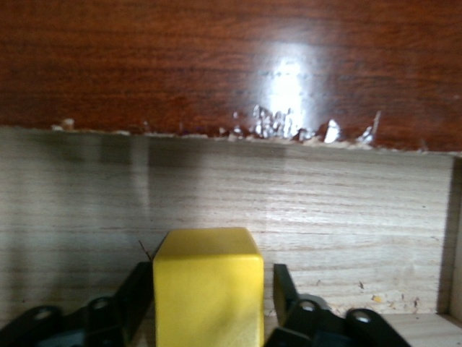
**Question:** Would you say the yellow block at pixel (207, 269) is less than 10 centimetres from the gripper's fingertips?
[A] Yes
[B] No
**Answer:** A

